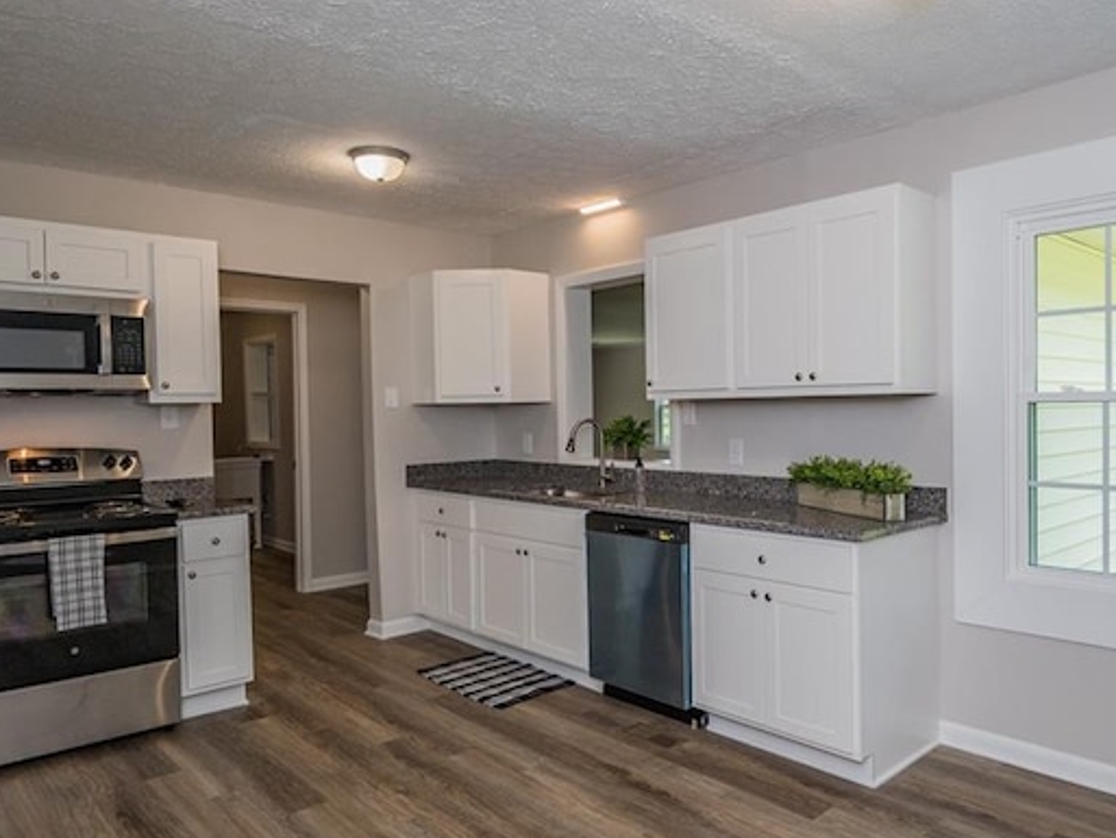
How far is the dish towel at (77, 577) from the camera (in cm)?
309.4
